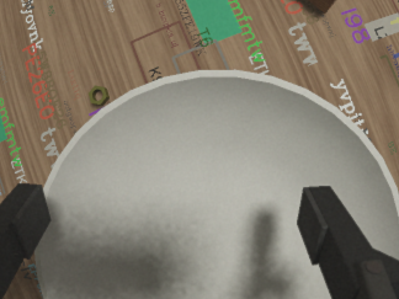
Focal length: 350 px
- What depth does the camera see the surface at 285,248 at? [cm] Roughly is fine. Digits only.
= 17
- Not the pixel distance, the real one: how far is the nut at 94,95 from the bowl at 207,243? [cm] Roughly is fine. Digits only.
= 10
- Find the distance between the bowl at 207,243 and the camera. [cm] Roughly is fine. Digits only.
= 17
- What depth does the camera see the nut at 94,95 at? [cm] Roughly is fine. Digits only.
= 18
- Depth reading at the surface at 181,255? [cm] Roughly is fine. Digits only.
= 17
